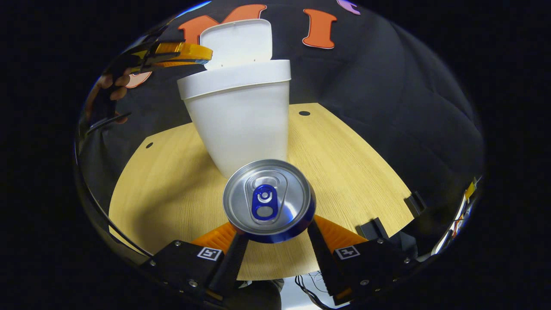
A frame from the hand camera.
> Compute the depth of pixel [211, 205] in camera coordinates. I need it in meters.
Roughly 0.28 meters.
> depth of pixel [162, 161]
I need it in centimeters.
Close to 40 centimeters.
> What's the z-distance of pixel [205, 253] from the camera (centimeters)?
6 centimeters, roughly.
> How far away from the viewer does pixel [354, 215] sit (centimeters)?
Roughly 23 centimeters.
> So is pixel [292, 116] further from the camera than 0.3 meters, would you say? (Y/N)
Y
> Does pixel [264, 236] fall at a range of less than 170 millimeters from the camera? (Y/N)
Y
